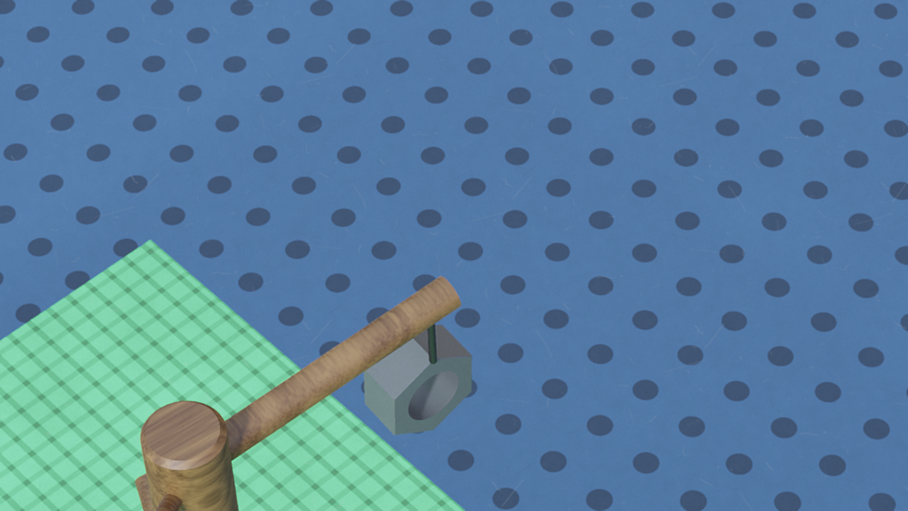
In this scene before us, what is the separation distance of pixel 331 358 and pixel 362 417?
149.3 cm

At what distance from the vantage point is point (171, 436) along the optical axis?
85.6cm

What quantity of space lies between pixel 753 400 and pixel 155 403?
959 mm

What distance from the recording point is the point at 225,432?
2.817ft

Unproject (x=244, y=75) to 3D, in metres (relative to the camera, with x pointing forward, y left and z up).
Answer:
(2.642, 0.197, 0.169)

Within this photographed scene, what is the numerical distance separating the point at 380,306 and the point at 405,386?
1534 mm

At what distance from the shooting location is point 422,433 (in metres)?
2.358

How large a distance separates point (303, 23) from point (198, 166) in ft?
0.670

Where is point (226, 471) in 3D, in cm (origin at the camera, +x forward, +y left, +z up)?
(86.5, 7.0, -6.6)

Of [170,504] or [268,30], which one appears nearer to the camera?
[170,504]

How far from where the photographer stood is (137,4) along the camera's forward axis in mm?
2709

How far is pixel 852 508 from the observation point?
229.5cm

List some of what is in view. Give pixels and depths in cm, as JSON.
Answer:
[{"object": "nut", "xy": [418, 383], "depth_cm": 92.1}]

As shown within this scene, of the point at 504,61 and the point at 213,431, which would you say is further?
the point at 504,61

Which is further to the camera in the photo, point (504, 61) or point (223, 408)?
point (504, 61)

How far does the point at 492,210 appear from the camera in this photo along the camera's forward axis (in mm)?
2521

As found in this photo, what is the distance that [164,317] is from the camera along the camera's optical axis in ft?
5.069

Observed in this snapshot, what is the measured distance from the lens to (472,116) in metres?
2.599
